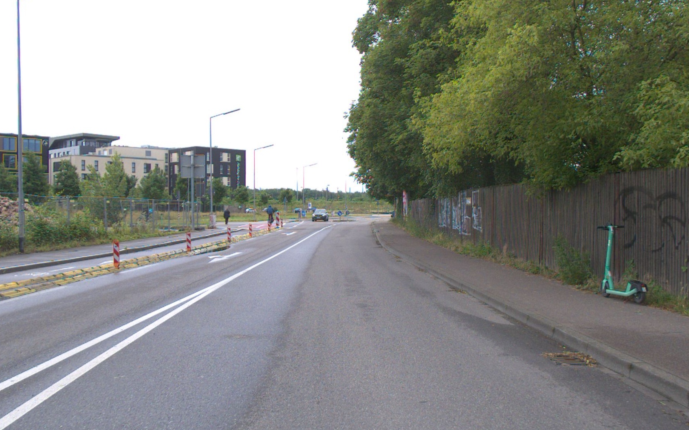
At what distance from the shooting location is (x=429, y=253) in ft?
73.1

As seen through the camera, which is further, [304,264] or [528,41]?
[304,264]

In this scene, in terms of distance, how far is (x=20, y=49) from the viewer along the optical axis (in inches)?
873

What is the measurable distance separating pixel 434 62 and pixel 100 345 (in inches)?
673

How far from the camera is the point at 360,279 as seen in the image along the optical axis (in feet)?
50.4

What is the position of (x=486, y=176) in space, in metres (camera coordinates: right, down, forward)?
(5.73, -1.49, 26.63)

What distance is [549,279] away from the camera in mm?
13802

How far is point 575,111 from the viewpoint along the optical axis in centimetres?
1125

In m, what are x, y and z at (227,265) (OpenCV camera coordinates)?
(-3.40, 1.39, 19.06)

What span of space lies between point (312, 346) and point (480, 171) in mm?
20467

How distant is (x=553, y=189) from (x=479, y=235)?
6.92 metres

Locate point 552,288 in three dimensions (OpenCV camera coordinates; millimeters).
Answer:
(3863, 1300, 12277)

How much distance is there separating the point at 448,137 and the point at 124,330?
7078 millimetres

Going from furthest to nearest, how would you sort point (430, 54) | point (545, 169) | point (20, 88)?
1. point (20, 88)
2. point (430, 54)
3. point (545, 169)

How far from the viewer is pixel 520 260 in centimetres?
1693

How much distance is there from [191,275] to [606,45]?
33.8 feet

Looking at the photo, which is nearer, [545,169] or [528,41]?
[528,41]

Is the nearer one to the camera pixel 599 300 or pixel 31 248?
pixel 599 300

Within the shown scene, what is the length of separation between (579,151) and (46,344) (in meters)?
10.5

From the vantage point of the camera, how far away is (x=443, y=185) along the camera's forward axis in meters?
25.5

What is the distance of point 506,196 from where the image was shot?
19.0 metres

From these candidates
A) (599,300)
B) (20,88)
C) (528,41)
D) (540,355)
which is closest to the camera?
(540,355)

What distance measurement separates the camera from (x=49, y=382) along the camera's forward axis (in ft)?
19.2
